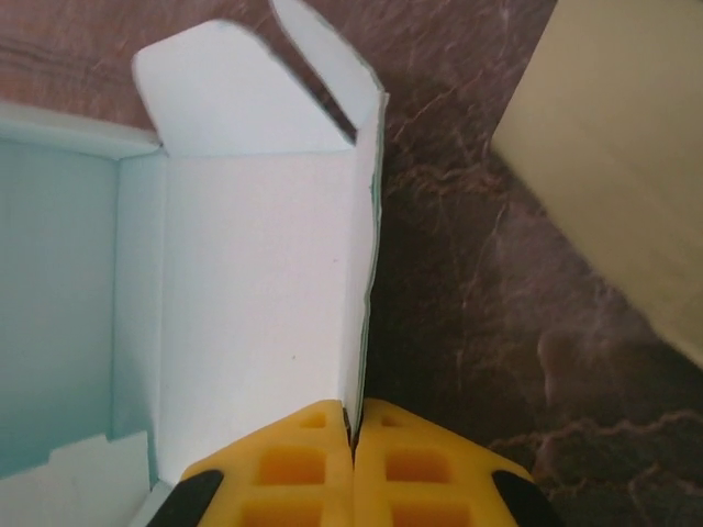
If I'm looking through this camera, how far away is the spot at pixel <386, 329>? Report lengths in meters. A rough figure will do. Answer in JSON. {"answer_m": 0.11}
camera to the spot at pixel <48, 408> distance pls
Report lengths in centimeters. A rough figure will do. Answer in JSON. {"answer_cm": 15}
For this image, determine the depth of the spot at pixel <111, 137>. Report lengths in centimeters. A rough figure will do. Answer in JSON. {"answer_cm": 14}
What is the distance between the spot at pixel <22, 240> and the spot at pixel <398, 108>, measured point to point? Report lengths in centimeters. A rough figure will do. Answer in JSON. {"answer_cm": 13}
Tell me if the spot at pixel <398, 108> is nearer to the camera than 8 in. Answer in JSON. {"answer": true}
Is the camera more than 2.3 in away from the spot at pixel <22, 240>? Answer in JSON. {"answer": true}
